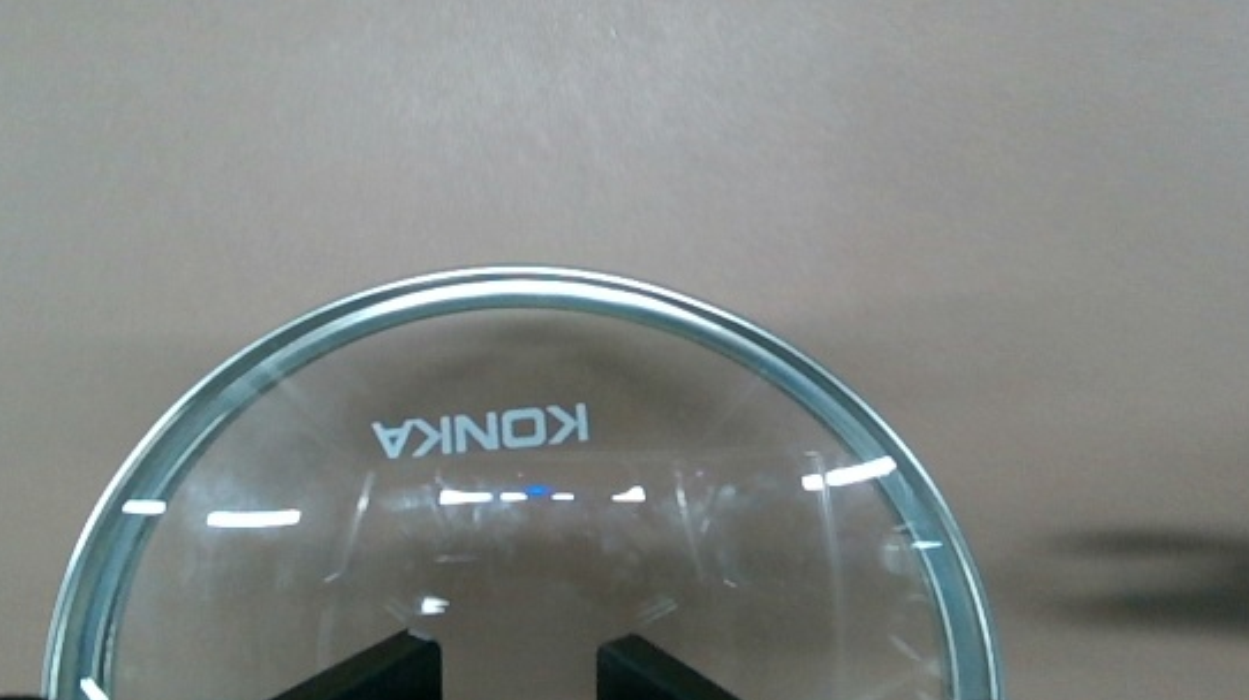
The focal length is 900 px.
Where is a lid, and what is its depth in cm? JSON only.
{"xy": [524, 466], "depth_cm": 20.4}
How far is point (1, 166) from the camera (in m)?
0.240
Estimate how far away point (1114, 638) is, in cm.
26.3
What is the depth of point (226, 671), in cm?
18.6
